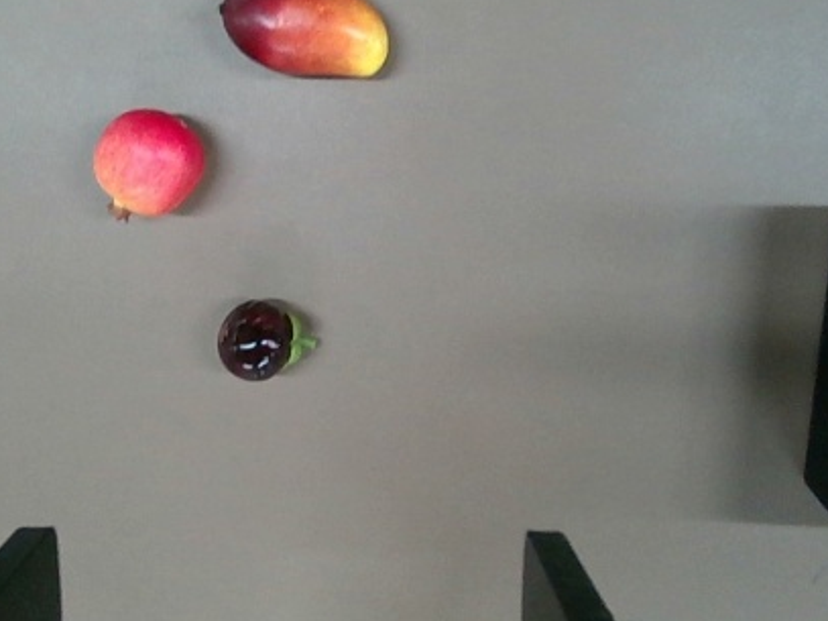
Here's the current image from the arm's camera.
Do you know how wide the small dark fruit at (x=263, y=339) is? About 2.5 inches, judging by the image.
